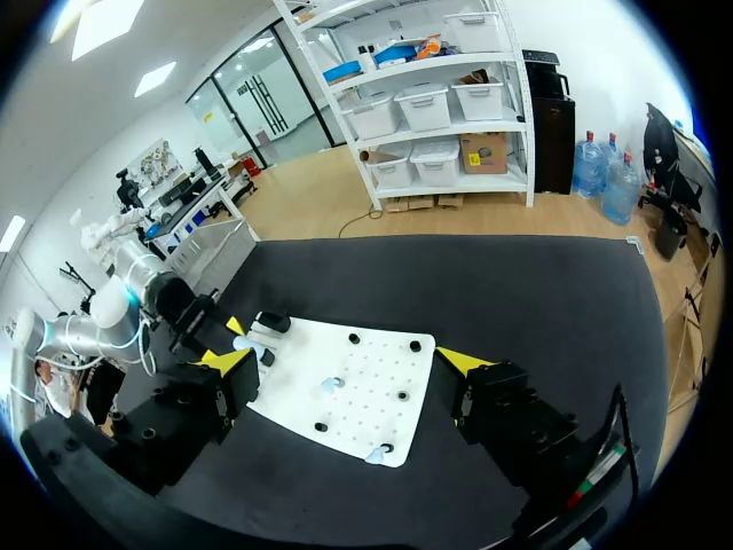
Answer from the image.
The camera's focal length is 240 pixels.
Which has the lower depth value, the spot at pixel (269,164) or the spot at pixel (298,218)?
The spot at pixel (298,218)

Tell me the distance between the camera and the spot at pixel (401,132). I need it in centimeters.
126 cm

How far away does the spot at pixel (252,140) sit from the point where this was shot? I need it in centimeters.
374 cm

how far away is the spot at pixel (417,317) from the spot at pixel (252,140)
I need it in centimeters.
461 cm

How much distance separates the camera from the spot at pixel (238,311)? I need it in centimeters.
45 cm

